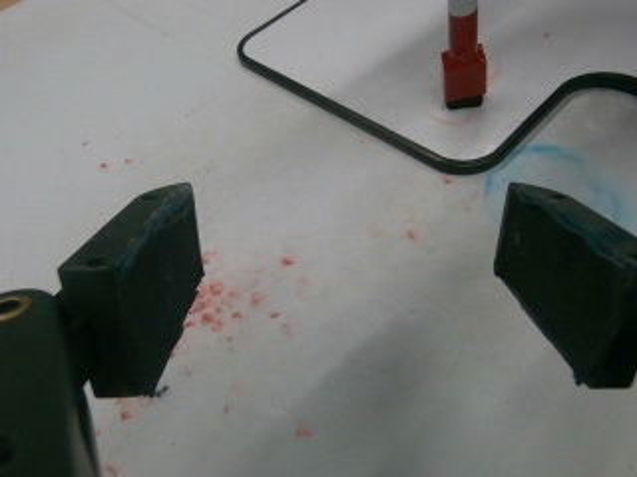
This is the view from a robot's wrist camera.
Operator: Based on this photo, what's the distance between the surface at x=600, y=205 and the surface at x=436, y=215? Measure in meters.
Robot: 0.057 m
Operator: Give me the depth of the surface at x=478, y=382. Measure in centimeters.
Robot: 12.3 cm
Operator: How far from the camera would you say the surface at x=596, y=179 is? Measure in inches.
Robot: 6.1 in
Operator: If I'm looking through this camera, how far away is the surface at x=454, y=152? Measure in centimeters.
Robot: 17.0 cm
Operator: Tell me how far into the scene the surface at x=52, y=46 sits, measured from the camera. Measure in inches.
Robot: 11.2 in
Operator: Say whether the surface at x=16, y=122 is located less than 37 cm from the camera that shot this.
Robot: Yep
